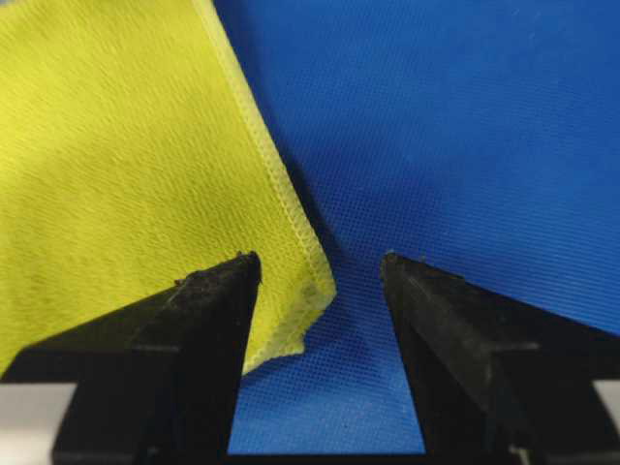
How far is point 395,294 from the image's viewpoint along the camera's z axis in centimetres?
14.2

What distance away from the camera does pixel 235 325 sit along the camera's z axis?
0.412 ft

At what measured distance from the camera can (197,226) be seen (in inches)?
7.95

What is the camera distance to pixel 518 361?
83 mm

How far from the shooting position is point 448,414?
0.387 feet

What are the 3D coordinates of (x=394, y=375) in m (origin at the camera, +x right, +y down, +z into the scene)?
(0.028, 0.042, 0.199)

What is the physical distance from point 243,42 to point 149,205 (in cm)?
6.6

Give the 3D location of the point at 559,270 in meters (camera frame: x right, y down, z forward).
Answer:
(0.084, 0.010, 0.208)

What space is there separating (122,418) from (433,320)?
5.8 centimetres

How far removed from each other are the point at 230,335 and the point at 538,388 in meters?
0.061

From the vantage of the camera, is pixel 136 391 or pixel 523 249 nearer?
pixel 136 391

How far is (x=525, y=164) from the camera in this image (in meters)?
0.214

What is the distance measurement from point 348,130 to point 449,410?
0.391 ft

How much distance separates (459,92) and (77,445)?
18.0 centimetres

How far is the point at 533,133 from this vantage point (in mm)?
216

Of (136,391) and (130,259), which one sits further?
(130,259)

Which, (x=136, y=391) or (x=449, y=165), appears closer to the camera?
(x=136, y=391)

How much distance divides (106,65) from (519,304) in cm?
16.1

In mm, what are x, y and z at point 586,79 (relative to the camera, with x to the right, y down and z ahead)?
(98, -57, 220)

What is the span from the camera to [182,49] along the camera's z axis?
0.212 m

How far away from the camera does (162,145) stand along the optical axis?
0.673 feet
